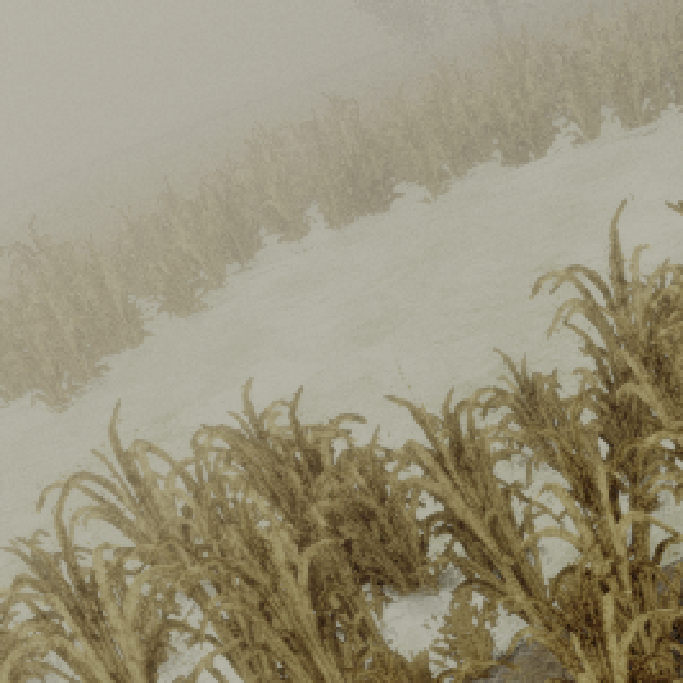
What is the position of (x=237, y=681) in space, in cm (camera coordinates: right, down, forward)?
(-76, 261, 629)

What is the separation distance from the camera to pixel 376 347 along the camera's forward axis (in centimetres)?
1147

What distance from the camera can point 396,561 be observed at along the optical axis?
559 centimetres

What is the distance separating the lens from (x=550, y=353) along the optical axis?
913cm

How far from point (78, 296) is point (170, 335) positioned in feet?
5.73

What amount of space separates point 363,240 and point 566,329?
773 centimetres

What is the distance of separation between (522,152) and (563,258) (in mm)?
4292

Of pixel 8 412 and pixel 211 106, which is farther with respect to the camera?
pixel 211 106

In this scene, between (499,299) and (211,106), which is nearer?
(499,299)

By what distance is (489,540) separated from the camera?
4848 millimetres

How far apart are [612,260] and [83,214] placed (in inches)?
1019

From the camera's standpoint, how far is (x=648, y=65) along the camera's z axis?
1469 cm

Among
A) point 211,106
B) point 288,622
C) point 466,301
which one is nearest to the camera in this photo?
point 288,622

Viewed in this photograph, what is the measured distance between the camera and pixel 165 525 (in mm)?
6187

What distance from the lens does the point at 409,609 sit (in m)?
5.62

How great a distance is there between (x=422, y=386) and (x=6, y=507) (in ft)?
18.4

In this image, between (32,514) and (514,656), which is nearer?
(514,656)

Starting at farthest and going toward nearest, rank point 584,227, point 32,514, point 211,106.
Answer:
point 211,106 → point 584,227 → point 32,514

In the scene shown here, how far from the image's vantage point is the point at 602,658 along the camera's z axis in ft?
9.64

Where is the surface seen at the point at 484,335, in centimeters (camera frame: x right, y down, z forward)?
(186, -6, 1037)

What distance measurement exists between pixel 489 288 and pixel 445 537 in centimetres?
571
